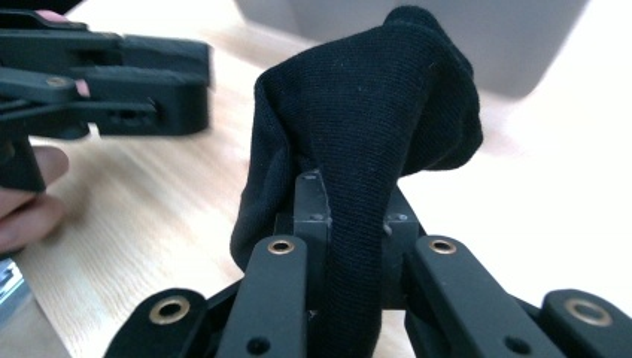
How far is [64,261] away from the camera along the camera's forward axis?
0.182 meters

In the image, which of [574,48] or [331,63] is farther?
[574,48]

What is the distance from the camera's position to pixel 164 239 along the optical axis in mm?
173

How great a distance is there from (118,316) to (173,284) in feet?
0.102

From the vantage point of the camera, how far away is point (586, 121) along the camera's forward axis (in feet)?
0.491

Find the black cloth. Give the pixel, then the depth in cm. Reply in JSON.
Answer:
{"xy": [373, 142], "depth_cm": 7.4}

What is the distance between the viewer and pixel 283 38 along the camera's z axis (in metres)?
0.233

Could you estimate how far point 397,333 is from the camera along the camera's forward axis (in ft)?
0.417

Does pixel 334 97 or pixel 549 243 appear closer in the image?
pixel 334 97

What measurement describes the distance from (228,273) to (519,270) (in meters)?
0.126

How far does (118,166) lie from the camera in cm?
20.9

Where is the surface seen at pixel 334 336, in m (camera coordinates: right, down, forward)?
(0.005, 0.037, 0.076)

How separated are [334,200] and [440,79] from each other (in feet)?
0.127

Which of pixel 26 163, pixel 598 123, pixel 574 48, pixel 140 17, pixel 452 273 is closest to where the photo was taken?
pixel 452 273

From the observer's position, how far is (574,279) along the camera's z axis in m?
0.121

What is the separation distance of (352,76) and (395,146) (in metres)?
0.019

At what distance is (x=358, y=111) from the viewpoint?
7.5cm

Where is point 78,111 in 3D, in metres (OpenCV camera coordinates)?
(-0.084, -0.024, 0.114)
